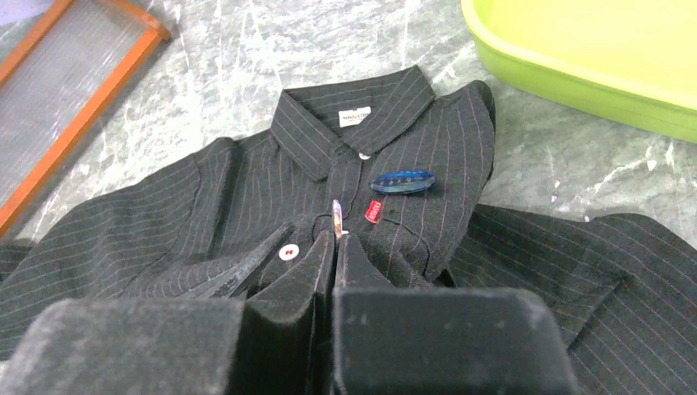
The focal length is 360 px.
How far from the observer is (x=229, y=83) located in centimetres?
41.8

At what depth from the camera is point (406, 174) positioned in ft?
0.865

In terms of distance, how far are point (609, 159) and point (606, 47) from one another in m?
0.117

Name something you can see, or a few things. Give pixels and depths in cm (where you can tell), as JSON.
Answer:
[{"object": "black pinstriped button-up shirt", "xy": [205, 206], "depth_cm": 36.0}, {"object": "small round pinkish brooch", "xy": [336, 212]}]

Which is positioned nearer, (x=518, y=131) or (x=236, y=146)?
(x=518, y=131)

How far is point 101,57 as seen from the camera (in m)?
0.460

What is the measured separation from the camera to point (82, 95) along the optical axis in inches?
17.75

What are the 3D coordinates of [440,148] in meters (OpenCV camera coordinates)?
(0.071, -0.039, 0.293)

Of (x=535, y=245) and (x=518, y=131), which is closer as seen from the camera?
(x=535, y=245)

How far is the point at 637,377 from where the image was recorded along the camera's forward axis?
0.263m

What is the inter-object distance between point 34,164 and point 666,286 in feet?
2.181

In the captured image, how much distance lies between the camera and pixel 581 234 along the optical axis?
0.897ft

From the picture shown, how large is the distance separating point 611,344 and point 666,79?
0.244 meters

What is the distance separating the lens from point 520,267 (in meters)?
0.294

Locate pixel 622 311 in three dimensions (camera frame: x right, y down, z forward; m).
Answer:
(0.210, 0.091, 0.277)

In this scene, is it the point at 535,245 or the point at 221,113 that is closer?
the point at 535,245

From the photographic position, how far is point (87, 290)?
351 mm

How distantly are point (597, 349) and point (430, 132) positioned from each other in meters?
0.217
